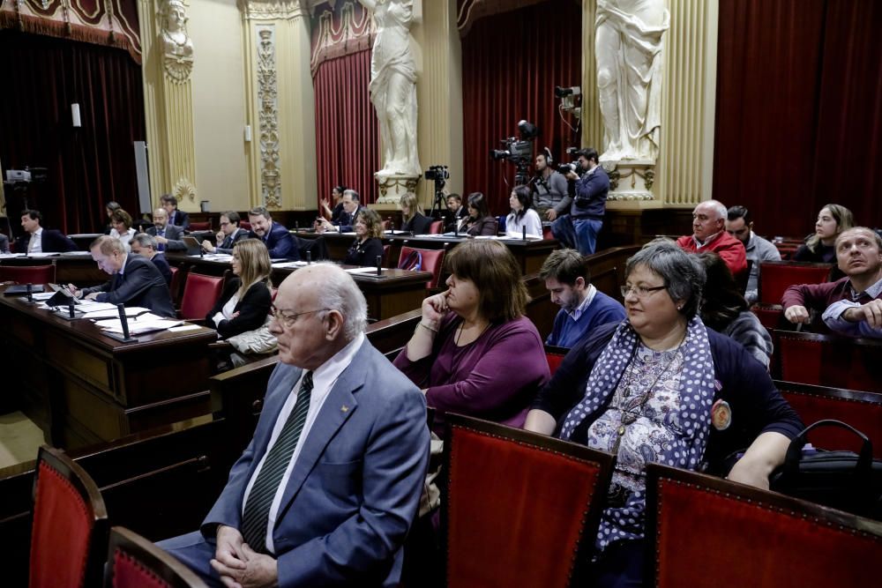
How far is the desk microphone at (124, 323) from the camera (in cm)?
283.4
